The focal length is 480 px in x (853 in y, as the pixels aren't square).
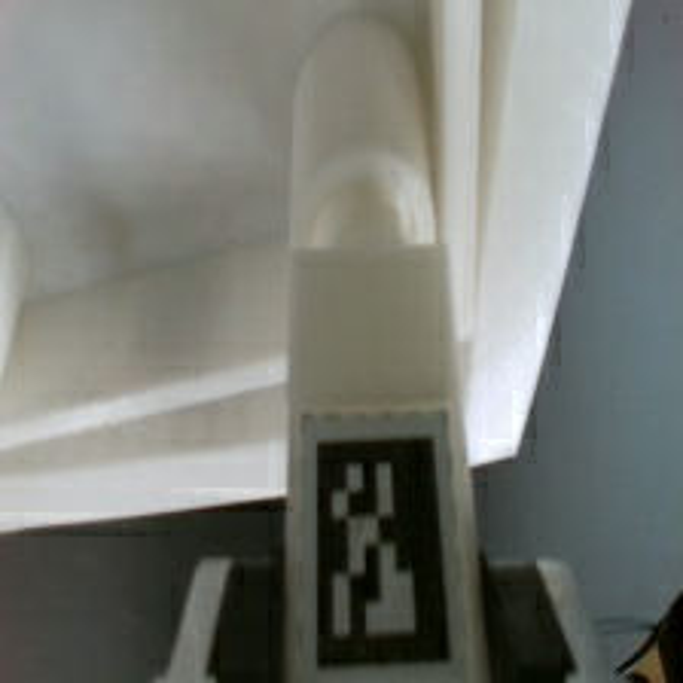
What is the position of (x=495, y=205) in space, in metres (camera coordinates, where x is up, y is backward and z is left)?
(0.016, -0.107, -0.033)

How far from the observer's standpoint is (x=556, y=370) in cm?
18.9

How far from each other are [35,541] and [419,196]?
0.783 ft

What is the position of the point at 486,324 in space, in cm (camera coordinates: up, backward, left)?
(0.2, -12.6, -3.7)

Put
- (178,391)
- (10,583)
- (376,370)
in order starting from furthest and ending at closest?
1. (10,583)
2. (178,391)
3. (376,370)

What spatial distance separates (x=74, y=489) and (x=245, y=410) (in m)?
0.060

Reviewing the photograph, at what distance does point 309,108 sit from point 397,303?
0.035 m

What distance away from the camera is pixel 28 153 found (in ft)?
0.425

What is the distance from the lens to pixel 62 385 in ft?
0.492

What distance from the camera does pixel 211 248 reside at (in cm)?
14.9

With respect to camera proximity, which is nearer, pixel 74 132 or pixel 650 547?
pixel 74 132

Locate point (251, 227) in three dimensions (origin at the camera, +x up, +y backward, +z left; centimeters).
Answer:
(1.9, -14.5, 2.9)

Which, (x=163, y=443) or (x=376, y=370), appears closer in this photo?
(x=376, y=370)

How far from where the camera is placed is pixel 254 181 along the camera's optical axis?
0.448 ft

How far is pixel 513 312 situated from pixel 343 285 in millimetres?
59

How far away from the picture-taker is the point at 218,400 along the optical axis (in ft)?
0.492

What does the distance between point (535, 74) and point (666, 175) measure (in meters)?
0.079

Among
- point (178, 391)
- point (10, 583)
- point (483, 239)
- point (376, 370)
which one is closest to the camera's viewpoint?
point (376, 370)

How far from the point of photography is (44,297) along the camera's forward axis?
0.156 meters

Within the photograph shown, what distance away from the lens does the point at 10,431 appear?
151 millimetres

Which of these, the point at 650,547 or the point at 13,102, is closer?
the point at 13,102

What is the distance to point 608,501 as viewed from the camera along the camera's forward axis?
0.802ft
